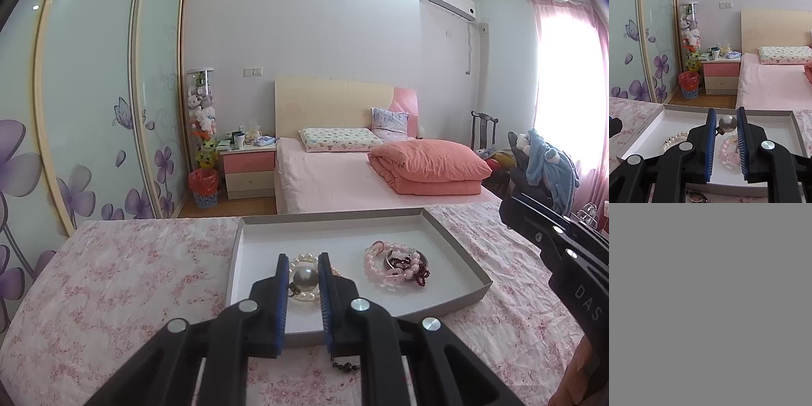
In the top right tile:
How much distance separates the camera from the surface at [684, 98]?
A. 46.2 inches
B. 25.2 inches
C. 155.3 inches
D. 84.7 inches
D

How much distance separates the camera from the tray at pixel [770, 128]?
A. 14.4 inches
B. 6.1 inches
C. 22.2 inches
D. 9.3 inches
A

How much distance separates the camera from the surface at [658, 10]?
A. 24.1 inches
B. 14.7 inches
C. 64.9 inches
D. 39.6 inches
C

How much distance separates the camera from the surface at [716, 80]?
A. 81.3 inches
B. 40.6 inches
A

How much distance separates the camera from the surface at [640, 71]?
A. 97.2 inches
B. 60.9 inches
B

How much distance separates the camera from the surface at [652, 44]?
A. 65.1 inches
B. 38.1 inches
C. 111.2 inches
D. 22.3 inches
A

